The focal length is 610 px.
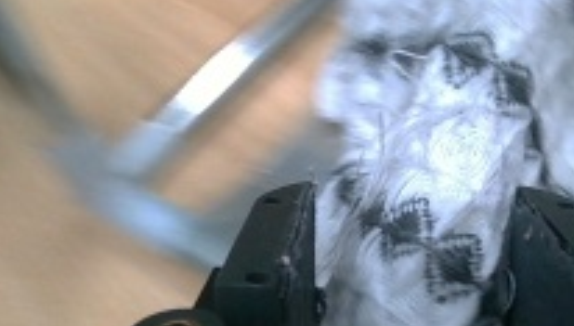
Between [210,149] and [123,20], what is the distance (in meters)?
0.07

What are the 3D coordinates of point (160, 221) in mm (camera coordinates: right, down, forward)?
(-30, 14, 149)

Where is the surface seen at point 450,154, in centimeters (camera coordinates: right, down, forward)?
(2.5, -0.1, 9.2)

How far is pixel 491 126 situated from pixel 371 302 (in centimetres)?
3.4

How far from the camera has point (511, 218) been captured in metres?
0.09

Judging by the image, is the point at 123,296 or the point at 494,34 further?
the point at 123,296

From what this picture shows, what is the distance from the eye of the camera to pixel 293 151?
0.16m

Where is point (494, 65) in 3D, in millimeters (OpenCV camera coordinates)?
(34, -16, 97)

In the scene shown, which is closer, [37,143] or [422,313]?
[422,313]

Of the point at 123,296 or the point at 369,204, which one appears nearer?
the point at 369,204

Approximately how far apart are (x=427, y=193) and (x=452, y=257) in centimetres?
1.0

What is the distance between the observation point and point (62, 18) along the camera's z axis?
21.7cm

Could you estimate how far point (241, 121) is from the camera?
0.555 ft

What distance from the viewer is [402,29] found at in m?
0.10

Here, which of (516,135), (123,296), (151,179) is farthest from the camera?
(151,179)

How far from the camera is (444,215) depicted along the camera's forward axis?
8.9 cm

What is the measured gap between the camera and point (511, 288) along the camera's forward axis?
8.8cm

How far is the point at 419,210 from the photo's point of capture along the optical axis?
8.9cm

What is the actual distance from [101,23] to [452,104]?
14.9 centimetres

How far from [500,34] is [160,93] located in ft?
0.36

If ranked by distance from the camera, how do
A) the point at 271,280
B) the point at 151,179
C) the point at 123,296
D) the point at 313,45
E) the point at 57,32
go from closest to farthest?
the point at 271,280
the point at 123,296
the point at 151,179
the point at 313,45
the point at 57,32

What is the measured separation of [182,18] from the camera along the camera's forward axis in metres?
0.21
